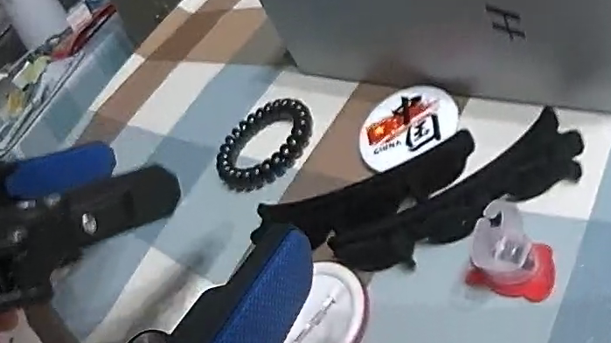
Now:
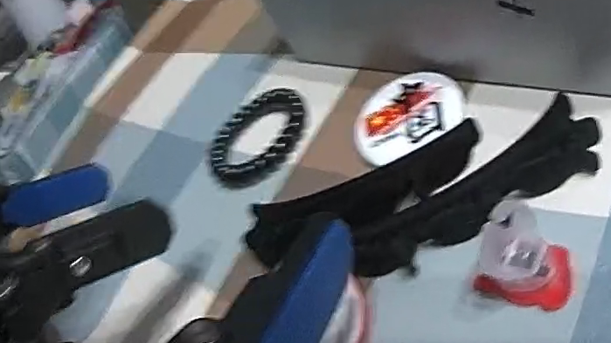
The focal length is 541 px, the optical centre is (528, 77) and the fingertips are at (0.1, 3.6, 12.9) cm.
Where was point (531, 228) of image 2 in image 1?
[519, 227]
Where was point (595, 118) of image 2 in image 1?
[579, 131]
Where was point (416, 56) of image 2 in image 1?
[415, 71]
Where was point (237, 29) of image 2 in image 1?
[242, 41]
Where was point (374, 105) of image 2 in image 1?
[375, 116]
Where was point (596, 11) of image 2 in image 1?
[581, 34]
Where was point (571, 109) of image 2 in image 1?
[557, 122]
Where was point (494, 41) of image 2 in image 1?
[488, 59]
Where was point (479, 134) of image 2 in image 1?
[473, 144]
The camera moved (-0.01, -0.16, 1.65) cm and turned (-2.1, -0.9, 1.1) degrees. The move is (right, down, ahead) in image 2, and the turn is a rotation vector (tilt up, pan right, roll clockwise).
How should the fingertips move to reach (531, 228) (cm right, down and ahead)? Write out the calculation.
Same point in image 1: (519, 227)
Lens distortion: small
With the camera's turn undone = (519, 227) rotated by (2.1, 0.9, -1.1) degrees = (530, 206)
Disparity in y = 206 − 228 = -22 px
Pixels from centre = 206 − 77 = 129 px
Depth = (focal length × move down − pixels from centre × move ahead) / disparity = (541 × (-0.16) − 129 × 1.65) / (-22) = (-86.56 − 212.85) / (-22) = -299.41 / (-22) = 13.6 cm
Right of the camera = (x − centre x) × depth / focal length = (531 − 528) × 13.6 / 541 = 0.1 cm
Down from the camera = (y − centre y) × depth / focal length = (228 − 77) × 13.6 / 541 = 3.8 cm
Offset = (right, down, depth) − fingertips = (0.1, 3.8, 13.6) − (0.1, 3.6, 12.9) = (0.0, 0.2, 0.7) cm
Between the fingers? maybe
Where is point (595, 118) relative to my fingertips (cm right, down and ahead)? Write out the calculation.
Same point in image 1: (579, 131)
Lens distortion: small
With the camera's turn undone = (579, 131) rotated by (2.1, 0.9, -1.1) degrees = (588, 110)
Disparity in y = 110 − 118 = -8 px, too small to triangulate
Depth by eye ≈ 16.1 cm
Right of the camera = (x − centre x) × depth / focal length = (595 − 528) × 16.1 / 541 = 2.0 cm
Down from the camera = (y − centre y) × depth / focal length = (118 − 77) × 16.1 / 541 = 1.2 cm
Offset = (right, down, depth) − fingertips = (2.0, 1.2, 16.1) − (0.1, 3.6, 12.9) = (1.9, -2.4, 3.2) cm
Between the fingers? no
